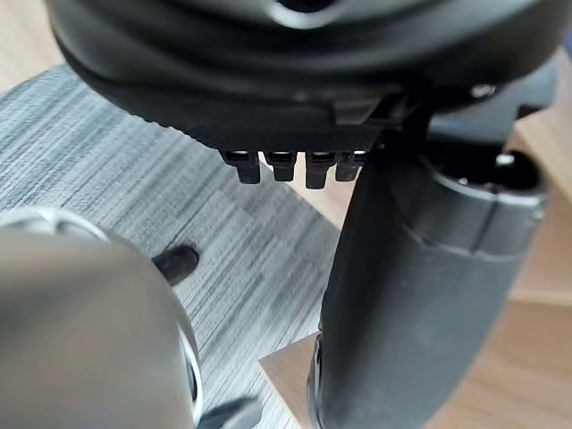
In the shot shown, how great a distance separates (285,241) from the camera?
641 mm

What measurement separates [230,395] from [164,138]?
1.823 feet

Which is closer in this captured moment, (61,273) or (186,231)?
(61,273)

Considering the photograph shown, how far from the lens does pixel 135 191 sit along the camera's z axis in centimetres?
53.1

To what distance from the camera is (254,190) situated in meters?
0.62

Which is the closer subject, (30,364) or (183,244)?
(30,364)

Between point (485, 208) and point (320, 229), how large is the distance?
0.64 m

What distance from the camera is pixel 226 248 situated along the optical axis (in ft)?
1.93

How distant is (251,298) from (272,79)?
592 millimetres

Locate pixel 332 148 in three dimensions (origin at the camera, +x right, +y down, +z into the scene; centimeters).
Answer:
(1.0, -2.3, 7.7)

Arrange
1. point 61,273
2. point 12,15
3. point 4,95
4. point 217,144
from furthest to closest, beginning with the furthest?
point 4,95
point 12,15
point 61,273
point 217,144

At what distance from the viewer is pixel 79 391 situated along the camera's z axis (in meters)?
0.10

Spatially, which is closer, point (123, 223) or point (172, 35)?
point (172, 35)

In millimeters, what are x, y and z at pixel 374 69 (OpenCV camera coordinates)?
(12, -24, 41)

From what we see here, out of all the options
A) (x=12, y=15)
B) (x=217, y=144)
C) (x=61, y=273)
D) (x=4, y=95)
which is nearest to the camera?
(x=217, y=144)

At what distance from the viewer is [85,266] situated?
149 mm

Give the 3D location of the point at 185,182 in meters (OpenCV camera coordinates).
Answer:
(-0.239, -0.095, 0.568)

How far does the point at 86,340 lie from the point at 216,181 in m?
0.51

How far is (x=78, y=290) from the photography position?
0.13 m

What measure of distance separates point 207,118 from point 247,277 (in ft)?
1.87

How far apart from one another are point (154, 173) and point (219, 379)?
44.4 centimetres

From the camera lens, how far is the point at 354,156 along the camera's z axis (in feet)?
0.37

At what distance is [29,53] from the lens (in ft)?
1.34
